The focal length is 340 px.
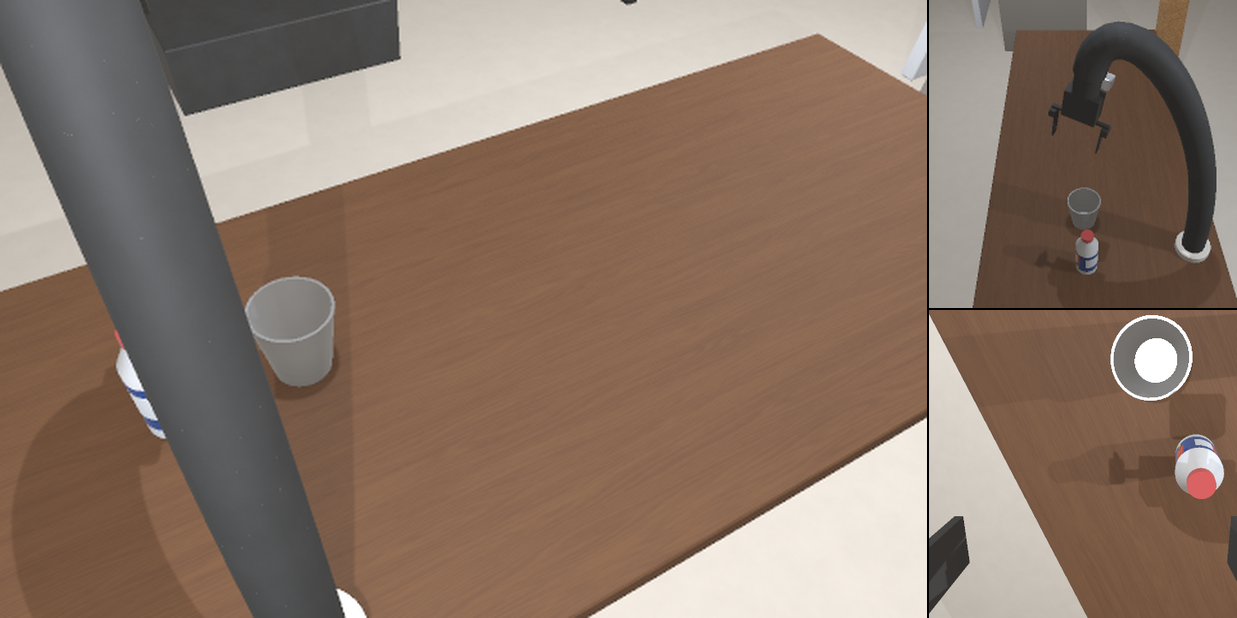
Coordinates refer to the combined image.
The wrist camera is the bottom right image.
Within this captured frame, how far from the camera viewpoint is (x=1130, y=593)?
1.814 ft

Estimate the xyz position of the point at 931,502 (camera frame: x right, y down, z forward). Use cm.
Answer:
(-59.5, 15.4, 141.9)

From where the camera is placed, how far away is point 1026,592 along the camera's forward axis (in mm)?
1421

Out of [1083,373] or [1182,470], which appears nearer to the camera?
[1182,470]

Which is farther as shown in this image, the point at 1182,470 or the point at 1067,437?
the point at 1067,437

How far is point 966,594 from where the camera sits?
1.50m

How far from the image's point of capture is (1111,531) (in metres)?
0.53

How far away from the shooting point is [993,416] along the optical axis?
53.1 centimetres

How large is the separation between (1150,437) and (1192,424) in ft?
0.20

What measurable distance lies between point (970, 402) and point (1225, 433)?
101.4 cm

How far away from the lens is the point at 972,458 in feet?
4.31

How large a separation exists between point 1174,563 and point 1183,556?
0.02m

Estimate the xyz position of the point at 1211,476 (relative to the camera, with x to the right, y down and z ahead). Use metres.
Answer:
(0.130, 0.013, 0.331)

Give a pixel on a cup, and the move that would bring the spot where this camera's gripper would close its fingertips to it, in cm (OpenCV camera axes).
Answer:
[1151, 358], offset (8.6, -16.8, 31.8)

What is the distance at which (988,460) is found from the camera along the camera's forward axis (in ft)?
4.26

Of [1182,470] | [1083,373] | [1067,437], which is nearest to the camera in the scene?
[1182,470]

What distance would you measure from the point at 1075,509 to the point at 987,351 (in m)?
0.27

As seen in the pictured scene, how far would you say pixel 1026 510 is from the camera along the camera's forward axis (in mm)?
1314

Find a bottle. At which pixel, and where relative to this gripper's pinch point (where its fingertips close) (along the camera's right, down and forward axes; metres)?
[1198,467], offset (0.117, -0.024, 0.227)
